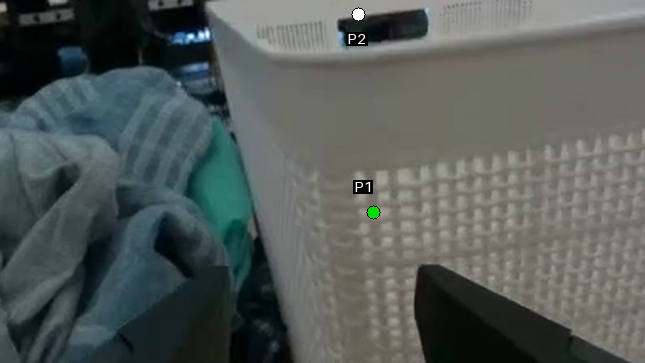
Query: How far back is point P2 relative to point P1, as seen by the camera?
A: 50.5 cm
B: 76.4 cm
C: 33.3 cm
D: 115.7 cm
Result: C
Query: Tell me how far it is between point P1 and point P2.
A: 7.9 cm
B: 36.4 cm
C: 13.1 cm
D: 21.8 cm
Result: B
